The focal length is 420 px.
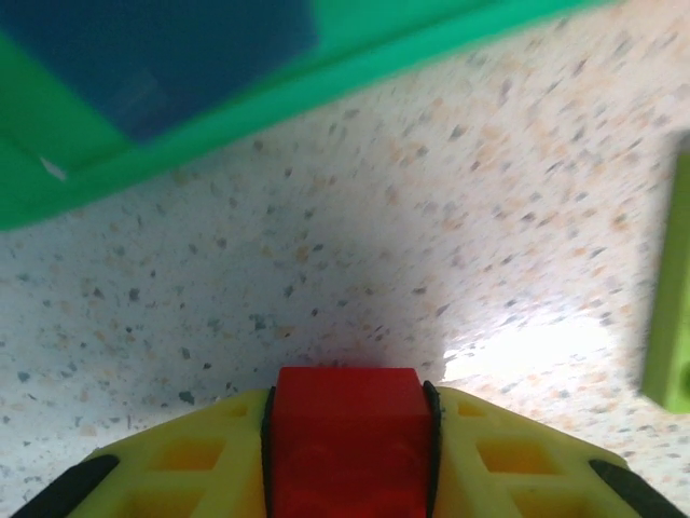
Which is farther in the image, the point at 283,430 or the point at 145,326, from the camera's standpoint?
the point at 145,326

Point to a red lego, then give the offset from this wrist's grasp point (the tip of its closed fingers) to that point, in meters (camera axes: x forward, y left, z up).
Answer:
[347, 444], offset (-0.018, 0.001, 0.001)

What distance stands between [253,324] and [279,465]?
0.035m

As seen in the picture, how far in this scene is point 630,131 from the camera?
0.314 feet

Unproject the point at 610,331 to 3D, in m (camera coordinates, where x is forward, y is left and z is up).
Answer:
(0.107, -0.069, -0.019)

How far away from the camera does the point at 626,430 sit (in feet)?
0.376

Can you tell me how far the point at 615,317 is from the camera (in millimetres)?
106

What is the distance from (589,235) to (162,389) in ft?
0.365

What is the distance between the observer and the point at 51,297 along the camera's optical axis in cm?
9.6

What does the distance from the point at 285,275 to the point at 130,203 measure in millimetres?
38

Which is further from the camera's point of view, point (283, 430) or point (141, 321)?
point (141, 321)

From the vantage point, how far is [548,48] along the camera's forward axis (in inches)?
3.57

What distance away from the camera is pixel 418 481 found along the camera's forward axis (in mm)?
77

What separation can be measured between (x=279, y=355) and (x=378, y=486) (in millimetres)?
39

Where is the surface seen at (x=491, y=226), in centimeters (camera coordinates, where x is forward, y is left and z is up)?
(9.9, -3.5, 0.8)

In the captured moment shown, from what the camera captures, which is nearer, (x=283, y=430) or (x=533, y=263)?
(x=283, y=430)

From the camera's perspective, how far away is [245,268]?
3.84 inches

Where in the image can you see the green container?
[271,103]

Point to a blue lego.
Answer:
(162, 54)

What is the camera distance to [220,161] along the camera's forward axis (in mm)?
92
